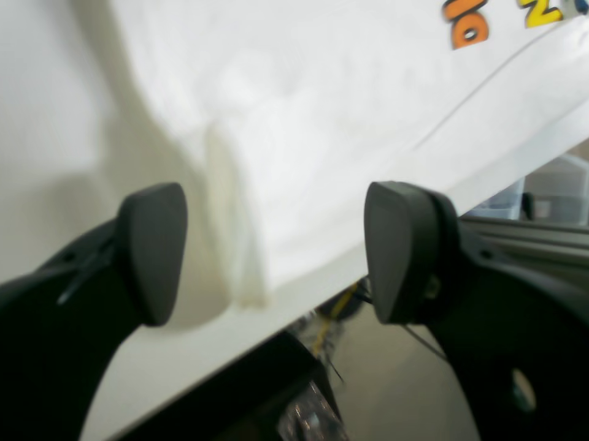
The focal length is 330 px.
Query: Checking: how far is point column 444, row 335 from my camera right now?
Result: approximately 0.082 m
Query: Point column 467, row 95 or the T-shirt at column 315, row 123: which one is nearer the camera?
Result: the T-shirt at column 315, row 123
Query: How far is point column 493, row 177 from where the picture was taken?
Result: approximately 0.310 m
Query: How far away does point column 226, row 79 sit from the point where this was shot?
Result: approximately 0.192 m
